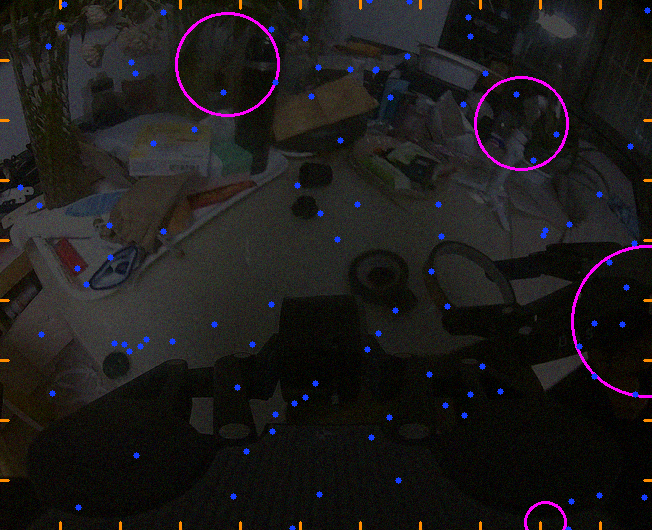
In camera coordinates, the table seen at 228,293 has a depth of 33.4 cm.
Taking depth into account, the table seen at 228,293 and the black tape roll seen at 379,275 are 18.3 cm apart.
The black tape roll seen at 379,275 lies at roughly 37.2 cm from the camera.
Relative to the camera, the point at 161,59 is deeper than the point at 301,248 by 24.0 cm.
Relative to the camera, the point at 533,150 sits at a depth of 131.2 cm.
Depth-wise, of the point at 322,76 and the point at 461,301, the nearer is the point at 461,301.
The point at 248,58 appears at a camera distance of 36.0 cm.
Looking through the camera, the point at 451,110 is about 69.1 cm away.
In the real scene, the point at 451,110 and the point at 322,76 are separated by 35.9 cm, point to point.
